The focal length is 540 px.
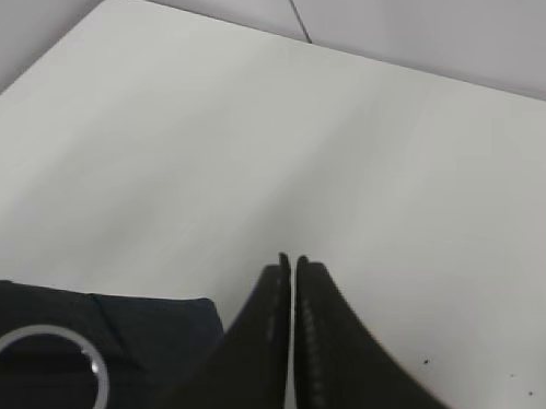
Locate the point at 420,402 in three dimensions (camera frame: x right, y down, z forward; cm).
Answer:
(1.9, 2.5, 6.9)

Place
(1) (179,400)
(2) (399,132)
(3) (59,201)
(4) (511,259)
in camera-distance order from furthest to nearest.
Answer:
(3) (59,201), (2) (399,132), (4) (511,259), (1) (179,400)

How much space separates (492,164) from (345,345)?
0.932 ft

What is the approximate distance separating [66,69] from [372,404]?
2.351 feet

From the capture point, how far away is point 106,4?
75.7cm

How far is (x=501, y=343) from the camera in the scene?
0.275 meters

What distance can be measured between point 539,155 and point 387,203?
97mm

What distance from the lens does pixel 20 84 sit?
2.415ft

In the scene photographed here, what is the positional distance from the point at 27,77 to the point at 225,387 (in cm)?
76.5

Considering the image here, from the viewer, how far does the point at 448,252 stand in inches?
12.44

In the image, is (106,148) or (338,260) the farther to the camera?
(106,148)

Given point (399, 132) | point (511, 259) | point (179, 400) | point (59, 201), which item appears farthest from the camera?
point (59, 201)

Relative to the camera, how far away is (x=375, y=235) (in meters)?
0.346

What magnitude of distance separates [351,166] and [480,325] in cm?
14.8

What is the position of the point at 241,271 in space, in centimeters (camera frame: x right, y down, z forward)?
(-2.2, 4.7, 38.2)

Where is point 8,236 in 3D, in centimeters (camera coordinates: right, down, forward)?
(-25.8, 3.1, 54.3)

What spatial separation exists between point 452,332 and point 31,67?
2.185 ft

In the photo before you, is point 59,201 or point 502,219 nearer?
point 502,219

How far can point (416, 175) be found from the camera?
0.357 metres

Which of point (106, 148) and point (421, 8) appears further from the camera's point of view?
point (106, 148)

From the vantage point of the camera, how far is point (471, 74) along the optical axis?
0.380 meters

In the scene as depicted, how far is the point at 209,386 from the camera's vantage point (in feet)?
0.243

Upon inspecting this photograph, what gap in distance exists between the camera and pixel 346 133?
16.09 inches
